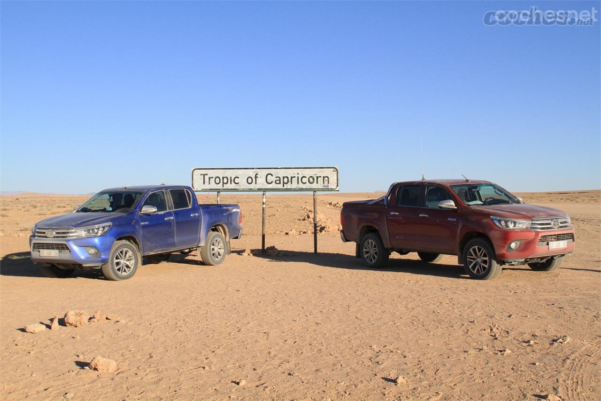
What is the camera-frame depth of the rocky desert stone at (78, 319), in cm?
798.8
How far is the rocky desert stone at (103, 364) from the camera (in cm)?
601.6
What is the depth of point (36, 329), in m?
7.672
